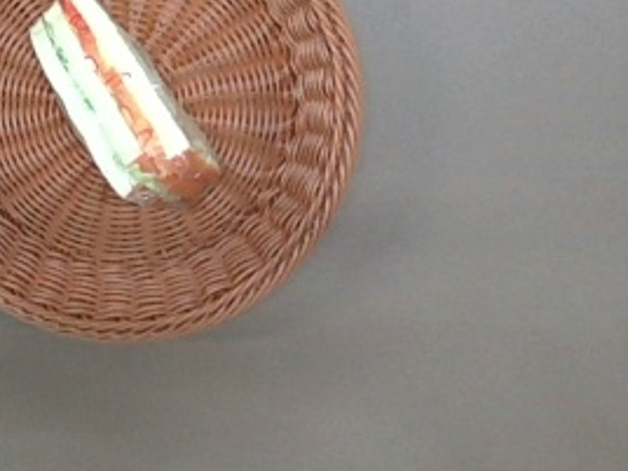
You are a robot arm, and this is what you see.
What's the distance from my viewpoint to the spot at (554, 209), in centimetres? 64
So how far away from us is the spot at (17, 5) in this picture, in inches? 22
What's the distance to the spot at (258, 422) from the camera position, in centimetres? 66
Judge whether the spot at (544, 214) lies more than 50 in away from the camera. No.
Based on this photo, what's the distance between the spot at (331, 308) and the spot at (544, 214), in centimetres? 16
